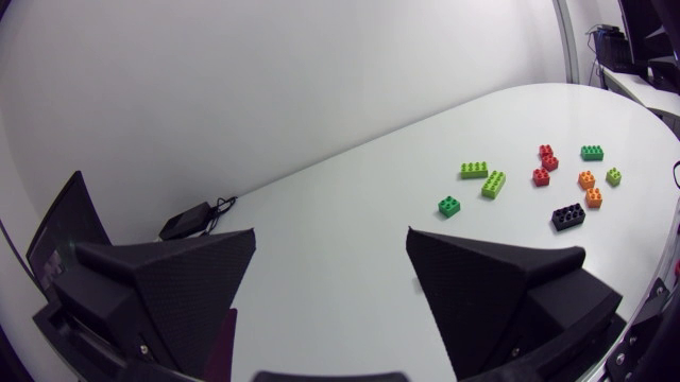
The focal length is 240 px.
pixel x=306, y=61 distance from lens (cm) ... 71.3
